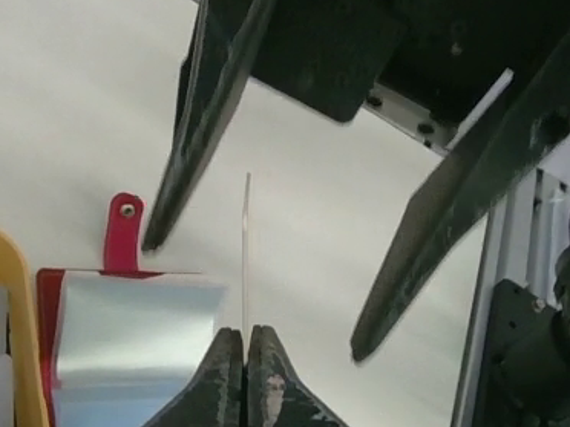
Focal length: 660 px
[request] Need depth of the surface at [256, 294] from the camera.
(A) 0.65 m
(B) 0.44 m
[reply] (B) 0.44 m
[request] Need depth of the surface at [198, 170] from the camera.
(A) 0.18 m
(B) 0.38 m
(C) 0.79 m
[reply] (A) 0.18 m
[request] Need depth of the surface at [403, 193] from the camera.
(A) 0.34 m
(B) 0.59 m
[reply] (B) 0.59 m
[request] Need depth of the surface at [288, 39] from the camera.
(A) 0.21 m
(B) 0.38 m
[reply] (A) 0.21 m
[request] Need depth of the surface at [80, 294] from the camera.
(A) 0.22 m
(B) 0.33 m
(C) 0.50 m
[reply] (B) 0.33 m
